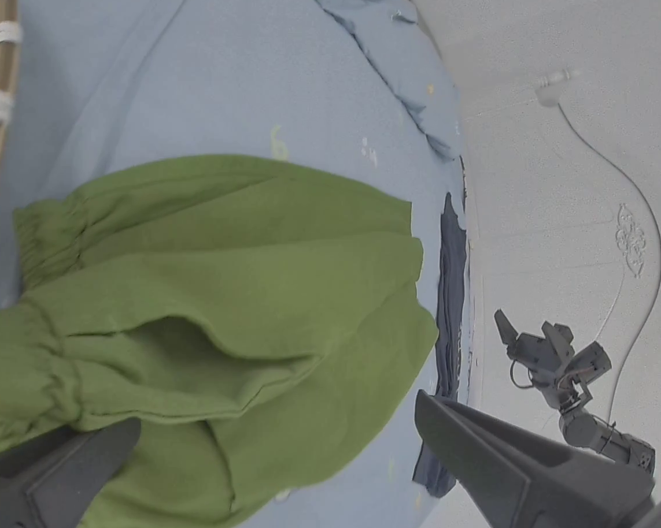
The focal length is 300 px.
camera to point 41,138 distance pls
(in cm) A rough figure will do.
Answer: about 10 cm
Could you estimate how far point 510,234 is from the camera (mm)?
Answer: about 974 mm
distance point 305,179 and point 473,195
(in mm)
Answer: about 1002 mm
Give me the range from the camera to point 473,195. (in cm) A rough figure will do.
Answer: about 108 cm
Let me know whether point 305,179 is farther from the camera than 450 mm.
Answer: no
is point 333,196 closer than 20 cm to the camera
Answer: no
